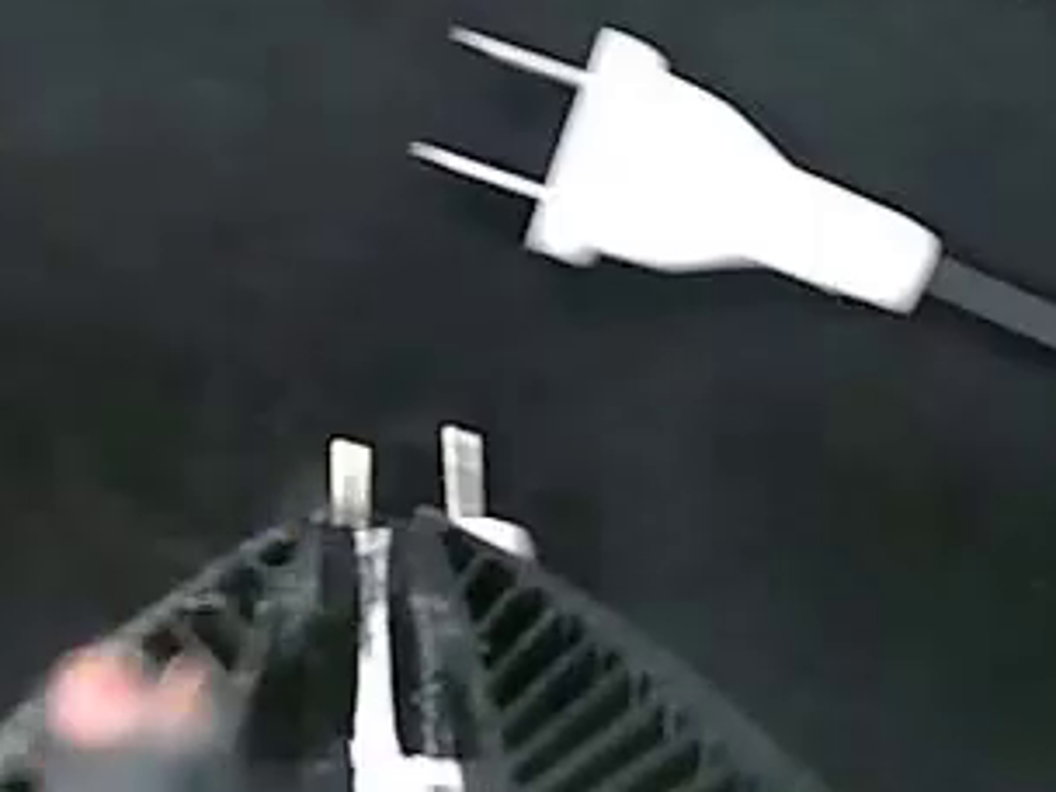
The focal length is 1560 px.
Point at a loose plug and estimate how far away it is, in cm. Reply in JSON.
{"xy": [717, 185], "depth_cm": 16.5}
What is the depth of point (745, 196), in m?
0.165
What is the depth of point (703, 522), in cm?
17.0
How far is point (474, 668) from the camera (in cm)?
11.7
